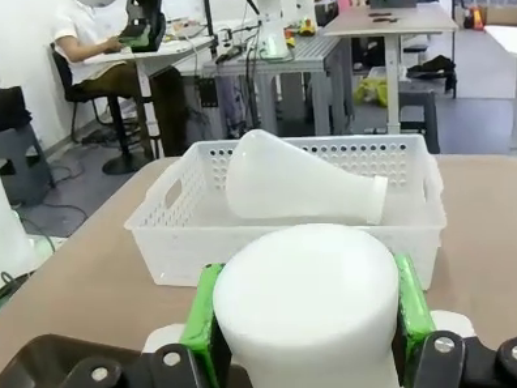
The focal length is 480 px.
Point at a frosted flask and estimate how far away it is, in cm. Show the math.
Location: (277, 180)
Edge pixels: (227, 170), (385, 194)
Apparent size = sqrt((385 - 227)^2 + (194 - 170)^2) = 160 px
Actual size ≈ 16.7 cm
Depth = focal length * actual size / apparent size = 480 * 16.7 / 160 = 50.1 cm
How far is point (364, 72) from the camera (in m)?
3.866
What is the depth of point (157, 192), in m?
0.476
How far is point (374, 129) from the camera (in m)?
3.099
